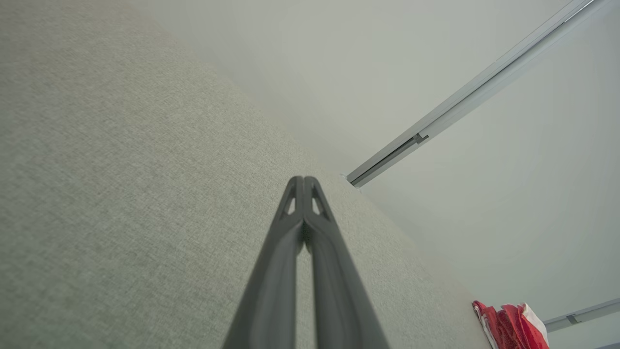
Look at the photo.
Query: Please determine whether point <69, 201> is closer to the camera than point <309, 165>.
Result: yes
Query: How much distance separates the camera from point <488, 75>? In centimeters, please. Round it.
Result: about 57 centimeters
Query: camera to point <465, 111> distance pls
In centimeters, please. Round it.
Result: about 62 centimeters
